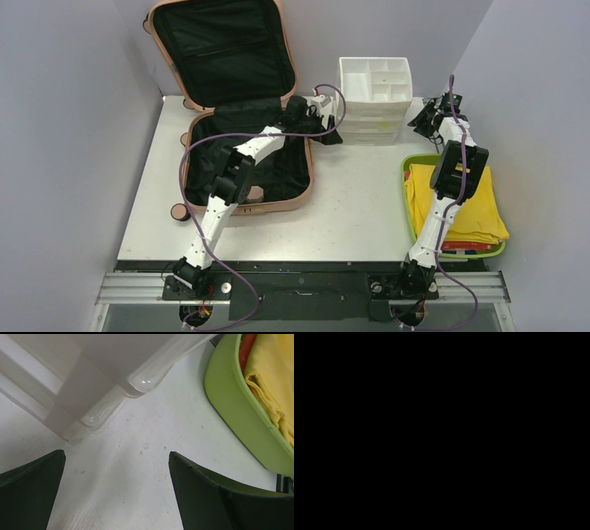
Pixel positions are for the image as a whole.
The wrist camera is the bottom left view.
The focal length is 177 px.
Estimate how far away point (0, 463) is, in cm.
16.0
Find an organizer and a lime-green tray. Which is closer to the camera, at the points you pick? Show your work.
Organizer: pixel (85, 375), depth ≈ 9.0 cm
Lime-green tray: pixel (232, 407), depth ≈ 32.1 cm
Compare the depths: 9.0 < 32.1
Closer to the camera: organizer
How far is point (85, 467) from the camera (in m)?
0.20
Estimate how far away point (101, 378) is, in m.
0.09
